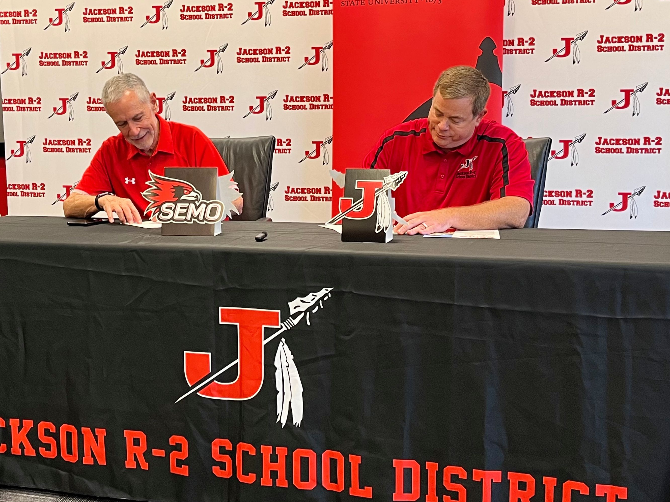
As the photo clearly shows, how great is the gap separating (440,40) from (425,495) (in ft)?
7.76

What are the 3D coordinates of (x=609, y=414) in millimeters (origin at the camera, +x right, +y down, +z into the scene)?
(544, 325, 1652)

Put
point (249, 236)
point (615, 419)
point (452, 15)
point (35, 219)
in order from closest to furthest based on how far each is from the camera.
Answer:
point (615, 419) → point (249, 236) → point (35, 219) → point (452, 15)

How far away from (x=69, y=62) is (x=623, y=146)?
278cm

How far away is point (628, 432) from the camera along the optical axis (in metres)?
1.64

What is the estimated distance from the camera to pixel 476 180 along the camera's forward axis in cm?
250

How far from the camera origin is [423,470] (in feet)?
5.74

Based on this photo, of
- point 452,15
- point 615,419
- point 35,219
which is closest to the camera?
point 615,419

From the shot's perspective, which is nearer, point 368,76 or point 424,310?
point 424,310

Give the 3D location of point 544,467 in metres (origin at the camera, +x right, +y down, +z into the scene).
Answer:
(0.43, 0.44, 1.69)

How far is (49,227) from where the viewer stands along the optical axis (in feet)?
7.23

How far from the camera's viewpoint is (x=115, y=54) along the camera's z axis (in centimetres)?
415

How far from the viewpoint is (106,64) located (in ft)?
13.6

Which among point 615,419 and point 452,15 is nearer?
point 615,419

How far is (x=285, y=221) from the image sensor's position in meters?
3.05

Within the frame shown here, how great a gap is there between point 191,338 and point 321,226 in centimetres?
54

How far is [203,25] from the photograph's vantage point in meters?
4.09

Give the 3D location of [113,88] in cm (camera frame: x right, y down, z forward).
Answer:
(-70, -51, 252)

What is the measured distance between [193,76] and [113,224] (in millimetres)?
2035

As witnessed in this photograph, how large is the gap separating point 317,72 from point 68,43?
133 cm

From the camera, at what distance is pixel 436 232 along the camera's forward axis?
80.1 inches

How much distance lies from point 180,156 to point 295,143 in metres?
1.36
